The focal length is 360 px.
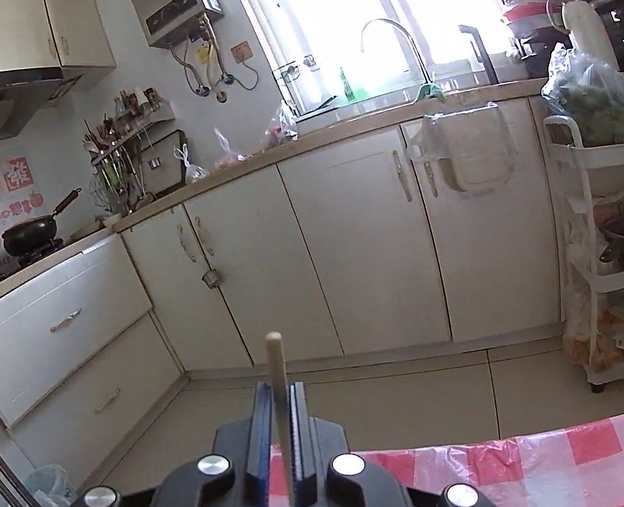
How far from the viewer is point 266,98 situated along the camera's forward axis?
1487 mm

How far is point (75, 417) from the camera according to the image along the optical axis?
914mm

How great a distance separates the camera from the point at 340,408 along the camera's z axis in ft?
3.43

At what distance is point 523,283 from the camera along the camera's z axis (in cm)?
91.8

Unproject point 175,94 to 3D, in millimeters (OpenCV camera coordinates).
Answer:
(-639, -803, 1574)

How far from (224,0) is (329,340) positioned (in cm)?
155.7

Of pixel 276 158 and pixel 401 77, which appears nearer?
pixel 276 158

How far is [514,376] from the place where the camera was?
896mm

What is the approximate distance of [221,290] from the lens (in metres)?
1.24

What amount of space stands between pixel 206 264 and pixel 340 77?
96.2 centimetres

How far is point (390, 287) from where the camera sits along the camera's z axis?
1.06 meters

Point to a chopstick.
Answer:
(280,383)

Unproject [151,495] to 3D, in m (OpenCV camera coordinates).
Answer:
(-0.037, 0.055, 0.064)

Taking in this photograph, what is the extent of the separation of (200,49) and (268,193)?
954mm

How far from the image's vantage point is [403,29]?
3.641ft

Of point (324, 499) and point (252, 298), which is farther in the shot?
point (252, 298)

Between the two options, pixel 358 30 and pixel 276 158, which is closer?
pixel 276 158

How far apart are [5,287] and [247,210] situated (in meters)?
0.80
